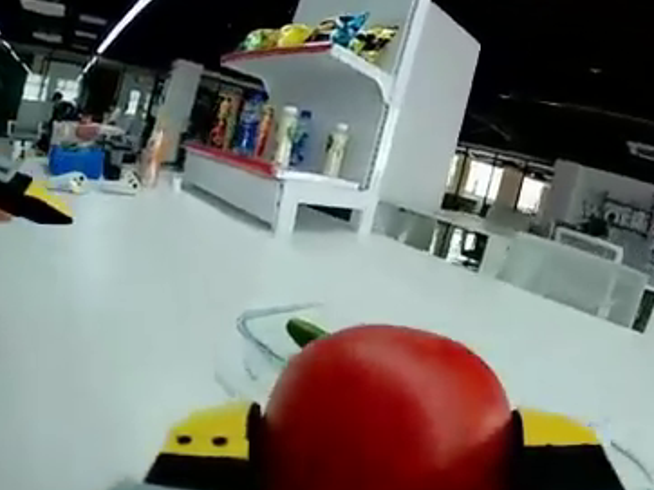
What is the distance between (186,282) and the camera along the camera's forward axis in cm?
56.5

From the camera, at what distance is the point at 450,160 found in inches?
137.83

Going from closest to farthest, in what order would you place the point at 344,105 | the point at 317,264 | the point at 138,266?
the point at 138,266, the point at 317,264, the point at 344,105

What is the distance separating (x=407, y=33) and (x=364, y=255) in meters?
0.766

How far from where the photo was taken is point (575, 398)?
40.8cm

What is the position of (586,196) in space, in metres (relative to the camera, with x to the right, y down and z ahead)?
(4.655, -0.856, 5.701)

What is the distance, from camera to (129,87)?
240.13 inches

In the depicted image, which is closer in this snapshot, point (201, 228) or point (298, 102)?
point (201, 228)

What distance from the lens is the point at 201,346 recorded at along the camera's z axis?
407 mm

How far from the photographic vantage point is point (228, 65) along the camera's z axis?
4.660ft

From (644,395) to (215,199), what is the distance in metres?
1.318

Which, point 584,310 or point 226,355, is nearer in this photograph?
point 226,355

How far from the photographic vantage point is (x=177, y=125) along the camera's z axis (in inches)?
267.16

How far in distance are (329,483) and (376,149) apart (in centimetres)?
118.5

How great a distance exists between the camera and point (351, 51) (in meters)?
1.073

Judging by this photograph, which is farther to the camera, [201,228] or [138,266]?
[201,228]

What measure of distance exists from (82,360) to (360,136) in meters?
1.088

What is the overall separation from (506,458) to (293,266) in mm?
707

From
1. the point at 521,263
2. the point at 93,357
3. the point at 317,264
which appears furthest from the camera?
the point at 521,263

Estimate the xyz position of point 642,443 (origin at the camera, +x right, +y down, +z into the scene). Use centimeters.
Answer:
(36.3, 25.3, 29.3)

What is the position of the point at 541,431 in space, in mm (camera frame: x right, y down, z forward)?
(51, 48, 76)

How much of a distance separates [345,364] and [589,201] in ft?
24.067

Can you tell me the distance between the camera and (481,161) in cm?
620.0
